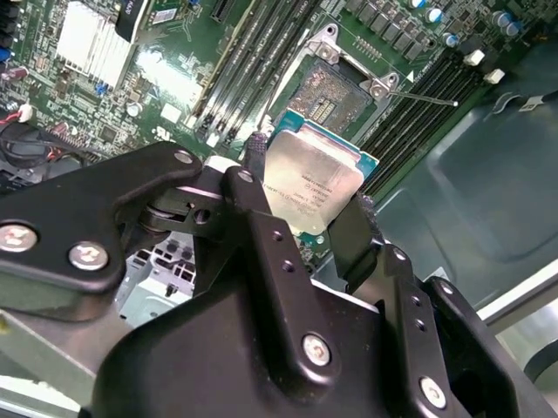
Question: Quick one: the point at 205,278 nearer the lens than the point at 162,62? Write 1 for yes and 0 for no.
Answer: 1

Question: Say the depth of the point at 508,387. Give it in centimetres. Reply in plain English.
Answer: Maybe 8.1 cm.

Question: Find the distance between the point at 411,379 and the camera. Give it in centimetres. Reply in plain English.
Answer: It's 6.7 cm away.

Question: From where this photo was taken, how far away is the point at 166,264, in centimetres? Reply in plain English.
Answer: 34.0 cm or so.

